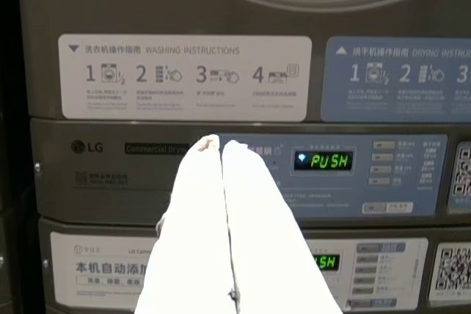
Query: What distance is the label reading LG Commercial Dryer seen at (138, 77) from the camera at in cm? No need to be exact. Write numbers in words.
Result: Fifty-five centimetres.
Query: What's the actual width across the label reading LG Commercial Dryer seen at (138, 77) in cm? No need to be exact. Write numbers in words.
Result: Ten centimetres.
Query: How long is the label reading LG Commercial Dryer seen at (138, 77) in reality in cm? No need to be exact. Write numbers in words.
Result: Twenty-eight centimetres.
